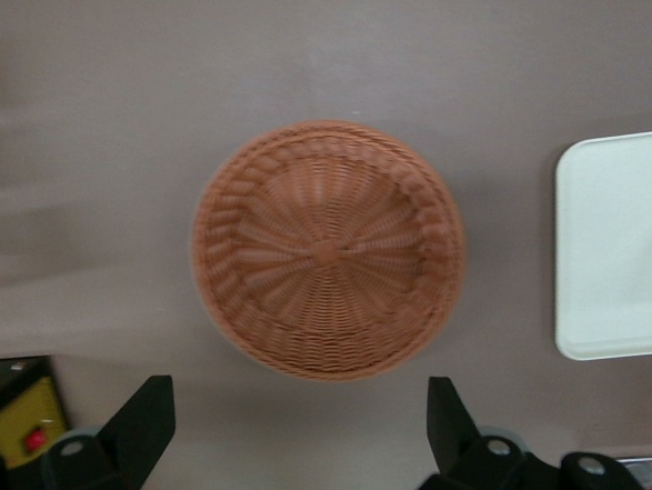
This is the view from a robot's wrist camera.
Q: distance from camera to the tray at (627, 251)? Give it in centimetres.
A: 48.6 cm, roughly.
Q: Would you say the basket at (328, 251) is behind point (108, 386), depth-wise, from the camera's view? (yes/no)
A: no
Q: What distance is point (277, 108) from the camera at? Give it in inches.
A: About 18.8 in from the camera.
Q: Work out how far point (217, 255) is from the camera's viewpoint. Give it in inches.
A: Looks like 19.3 in.
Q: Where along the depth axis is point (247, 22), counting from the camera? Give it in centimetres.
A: 45.6 cm, roughly.
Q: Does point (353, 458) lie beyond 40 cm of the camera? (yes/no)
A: yes
